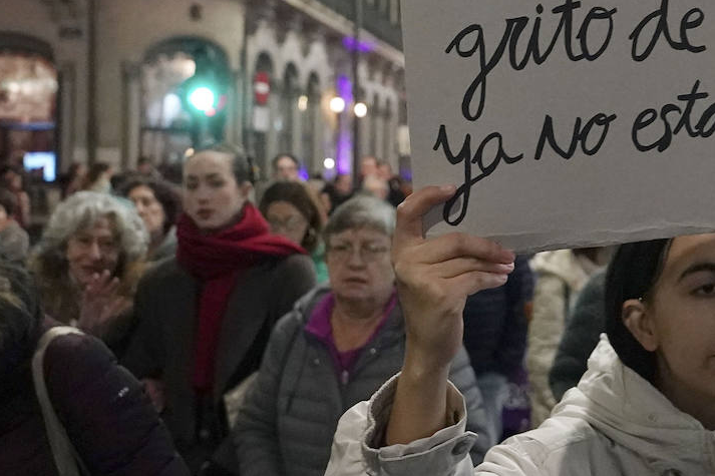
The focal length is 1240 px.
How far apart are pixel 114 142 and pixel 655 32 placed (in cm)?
2223

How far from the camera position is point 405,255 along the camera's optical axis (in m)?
1.69

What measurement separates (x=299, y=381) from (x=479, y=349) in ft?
6.00

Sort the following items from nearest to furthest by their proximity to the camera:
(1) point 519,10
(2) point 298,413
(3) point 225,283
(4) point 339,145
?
(1) point 519,10 → (2) point 298,413 → (3) point 225,283 → (4) point 339,145

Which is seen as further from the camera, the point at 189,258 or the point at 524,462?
the point at 189,258

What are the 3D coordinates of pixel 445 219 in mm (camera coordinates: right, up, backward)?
(123, 25, -1732)

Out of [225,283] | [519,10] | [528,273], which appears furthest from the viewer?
[528,273]

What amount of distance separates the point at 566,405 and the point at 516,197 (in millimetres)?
497

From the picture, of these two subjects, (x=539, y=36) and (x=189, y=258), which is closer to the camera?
(x=539, y=36)

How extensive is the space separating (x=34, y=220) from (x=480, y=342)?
18.3 meters

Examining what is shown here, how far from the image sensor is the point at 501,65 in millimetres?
1769

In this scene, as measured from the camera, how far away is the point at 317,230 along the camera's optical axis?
6654mm

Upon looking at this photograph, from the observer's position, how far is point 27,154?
24.0m

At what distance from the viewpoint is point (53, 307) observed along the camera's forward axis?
5.05m

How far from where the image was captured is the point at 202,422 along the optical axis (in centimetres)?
456

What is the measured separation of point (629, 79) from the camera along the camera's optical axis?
1.81m

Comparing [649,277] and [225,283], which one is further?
[225,283]

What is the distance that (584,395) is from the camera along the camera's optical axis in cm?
206

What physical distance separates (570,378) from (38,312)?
2.27 m

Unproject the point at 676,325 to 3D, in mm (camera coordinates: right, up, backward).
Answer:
(496, -135, -1926)

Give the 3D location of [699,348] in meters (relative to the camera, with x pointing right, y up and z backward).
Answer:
(0.52, -0.17, -1.90)

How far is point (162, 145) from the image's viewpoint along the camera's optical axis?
24392 mm

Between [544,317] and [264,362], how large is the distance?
200 centimetres
